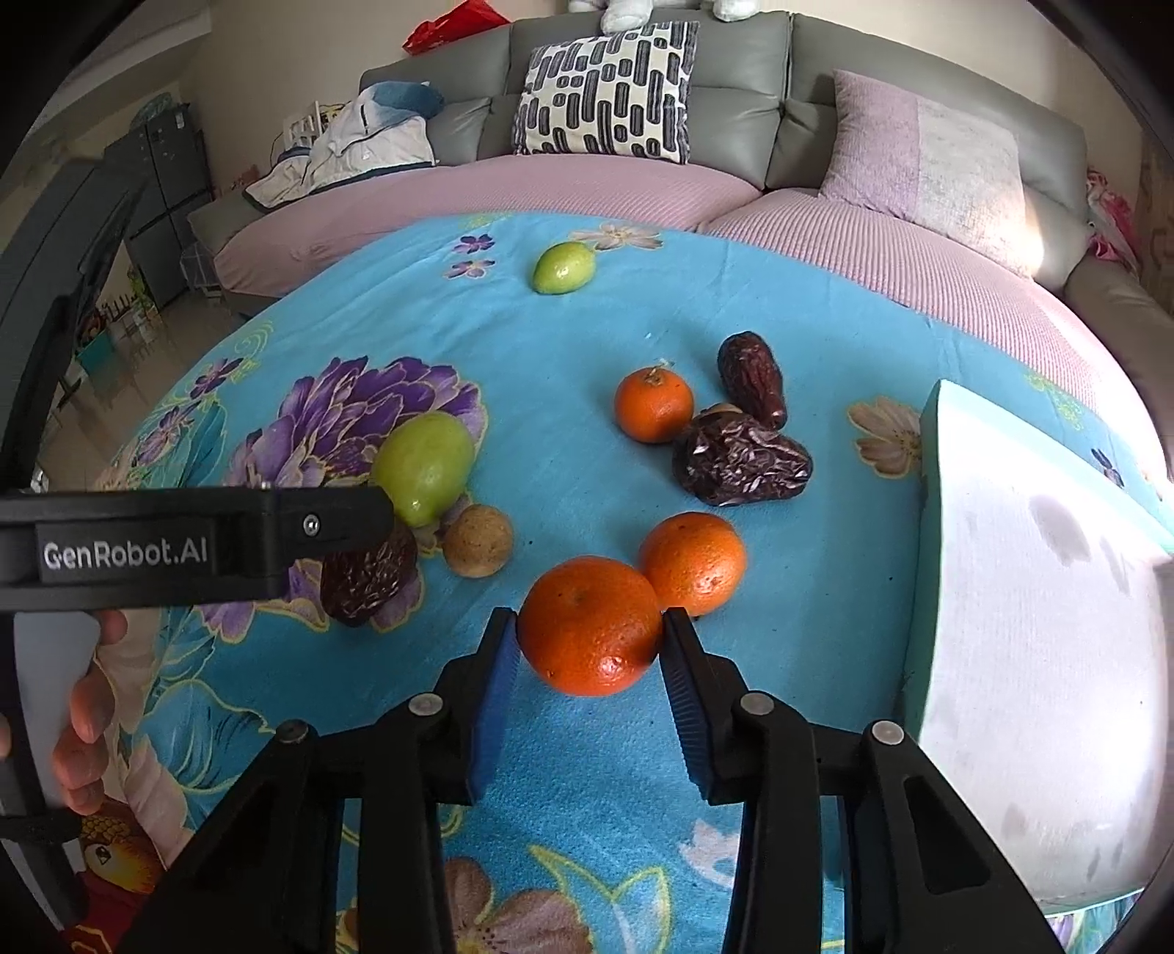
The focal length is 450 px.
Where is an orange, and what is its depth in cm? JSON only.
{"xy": [588, 621], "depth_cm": 10.6}
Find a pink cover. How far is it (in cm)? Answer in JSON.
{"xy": [287, 246], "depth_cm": 77.6}
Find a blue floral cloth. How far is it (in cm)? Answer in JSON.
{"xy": [588, 846], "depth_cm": 10.1}
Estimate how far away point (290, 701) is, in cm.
12.7
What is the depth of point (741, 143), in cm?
67.2
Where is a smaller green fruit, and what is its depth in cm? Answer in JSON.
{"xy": [564, 266], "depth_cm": 28.7}
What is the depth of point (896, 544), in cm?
15.7
